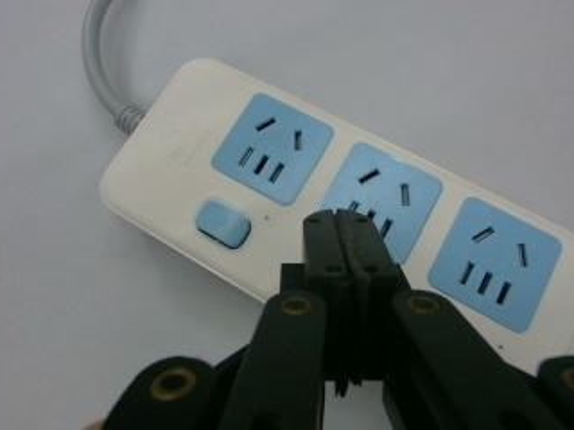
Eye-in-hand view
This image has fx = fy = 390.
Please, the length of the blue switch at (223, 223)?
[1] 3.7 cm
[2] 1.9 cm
[2] 1.9 cm

